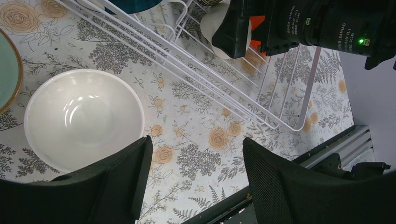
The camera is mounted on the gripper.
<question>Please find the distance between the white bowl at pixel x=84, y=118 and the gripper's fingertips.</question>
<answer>About 189mm.</answer>
